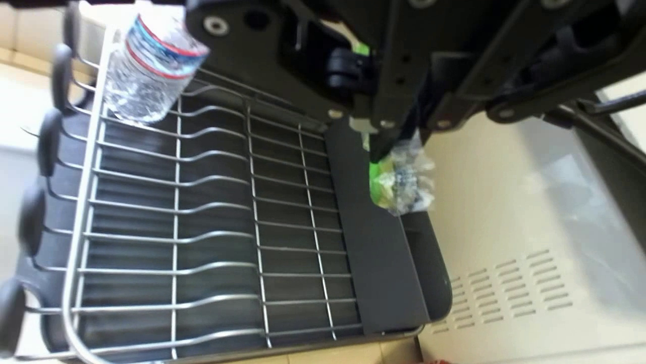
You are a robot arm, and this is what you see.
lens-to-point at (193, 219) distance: 368 mm
